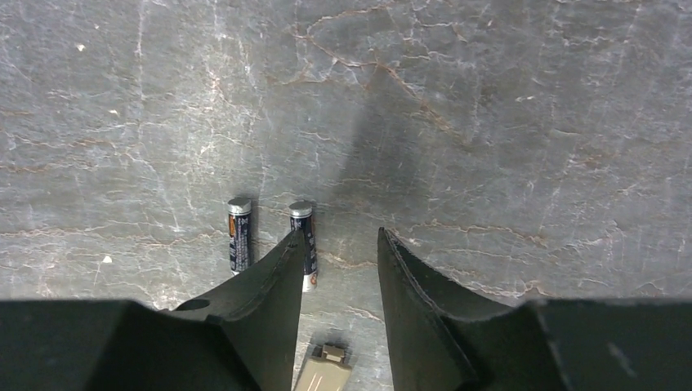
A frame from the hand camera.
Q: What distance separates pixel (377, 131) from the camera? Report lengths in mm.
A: ~149 mm
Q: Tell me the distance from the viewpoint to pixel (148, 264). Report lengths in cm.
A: ~17.2 cm
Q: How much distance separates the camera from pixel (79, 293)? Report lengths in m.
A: ~0.178 m
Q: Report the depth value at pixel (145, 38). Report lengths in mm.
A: ~137 mm
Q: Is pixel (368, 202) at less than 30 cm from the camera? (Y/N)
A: Y
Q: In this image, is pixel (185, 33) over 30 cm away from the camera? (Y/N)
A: N
